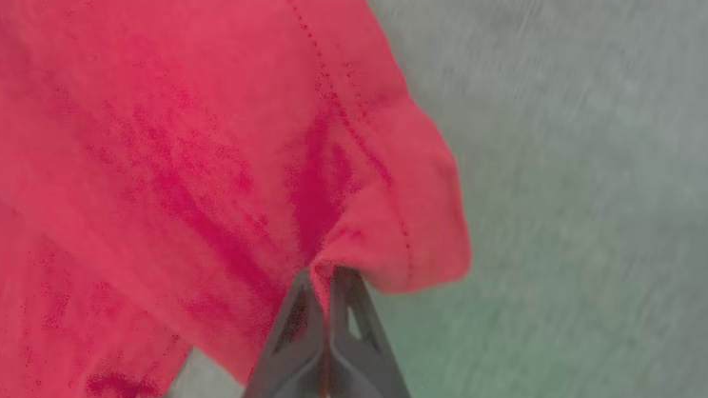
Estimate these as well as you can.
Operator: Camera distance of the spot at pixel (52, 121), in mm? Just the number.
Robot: 134
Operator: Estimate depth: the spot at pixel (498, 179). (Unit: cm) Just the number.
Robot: 14.7
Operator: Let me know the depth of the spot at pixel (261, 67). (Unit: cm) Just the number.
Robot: 12.9
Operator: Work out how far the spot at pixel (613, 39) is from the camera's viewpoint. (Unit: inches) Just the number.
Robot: 5.9
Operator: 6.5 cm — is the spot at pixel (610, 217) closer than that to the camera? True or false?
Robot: False.
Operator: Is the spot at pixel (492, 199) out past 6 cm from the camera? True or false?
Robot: True.
